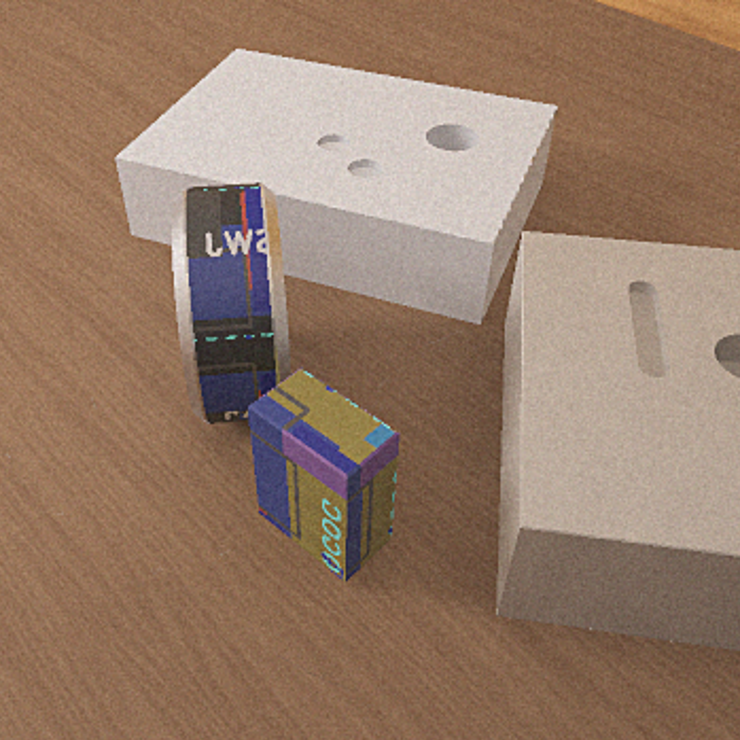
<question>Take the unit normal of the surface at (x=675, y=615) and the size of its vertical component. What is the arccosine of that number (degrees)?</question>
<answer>90°.</answer>
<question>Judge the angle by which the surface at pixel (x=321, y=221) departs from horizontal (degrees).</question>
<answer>90°.</answer>
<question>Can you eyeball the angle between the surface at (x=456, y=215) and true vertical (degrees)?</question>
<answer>90°.</answer>
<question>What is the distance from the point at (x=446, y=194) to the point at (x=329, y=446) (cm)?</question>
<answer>16 cm.</answer>
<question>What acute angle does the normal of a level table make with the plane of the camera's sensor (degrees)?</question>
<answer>45°.</answer>
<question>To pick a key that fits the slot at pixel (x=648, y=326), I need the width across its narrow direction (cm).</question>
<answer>1 cm.</answer>
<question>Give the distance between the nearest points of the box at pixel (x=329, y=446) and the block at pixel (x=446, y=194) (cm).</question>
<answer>10 cm.</answer>
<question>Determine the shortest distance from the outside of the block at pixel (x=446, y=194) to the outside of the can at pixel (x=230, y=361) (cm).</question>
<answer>3 cm.</answer>
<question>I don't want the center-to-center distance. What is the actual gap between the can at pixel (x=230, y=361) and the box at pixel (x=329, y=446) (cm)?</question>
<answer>1 cm.</answer>
